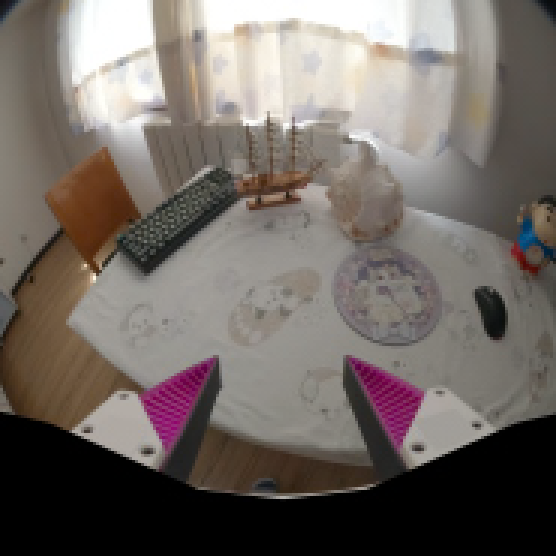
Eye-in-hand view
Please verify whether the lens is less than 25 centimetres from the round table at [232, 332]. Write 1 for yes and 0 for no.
0
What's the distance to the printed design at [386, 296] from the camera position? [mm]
463
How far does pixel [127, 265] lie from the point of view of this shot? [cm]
52.8
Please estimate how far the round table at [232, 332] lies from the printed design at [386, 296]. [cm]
28.4
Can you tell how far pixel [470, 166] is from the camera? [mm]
638
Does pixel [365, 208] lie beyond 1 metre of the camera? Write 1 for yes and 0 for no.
0
